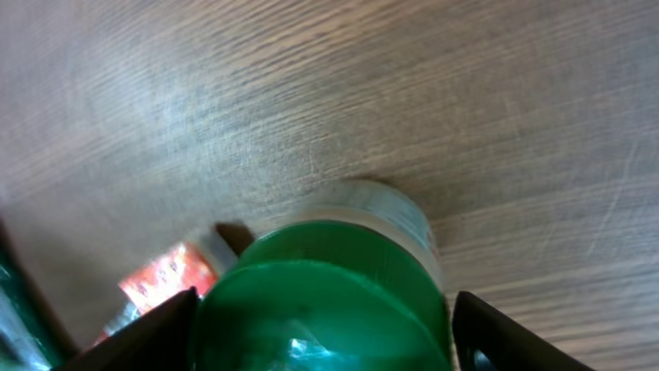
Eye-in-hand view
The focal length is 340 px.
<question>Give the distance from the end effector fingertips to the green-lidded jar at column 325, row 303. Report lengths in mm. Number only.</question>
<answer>26</answer>
